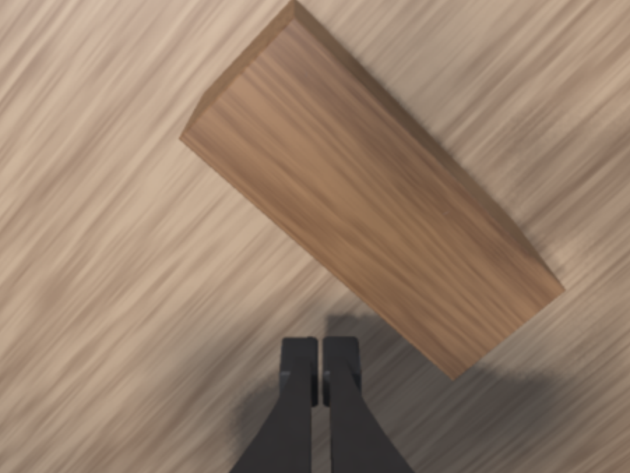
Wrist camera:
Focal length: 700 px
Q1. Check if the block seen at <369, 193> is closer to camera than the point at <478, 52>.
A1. Yes.

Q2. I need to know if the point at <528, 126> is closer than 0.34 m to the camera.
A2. Yes.

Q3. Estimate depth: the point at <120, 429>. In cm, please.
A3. 24.5 cm.

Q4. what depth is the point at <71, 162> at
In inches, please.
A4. 8.1 in.

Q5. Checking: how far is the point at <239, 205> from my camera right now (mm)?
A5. 212 mm.

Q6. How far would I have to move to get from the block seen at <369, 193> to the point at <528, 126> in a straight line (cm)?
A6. 7.0 cm.

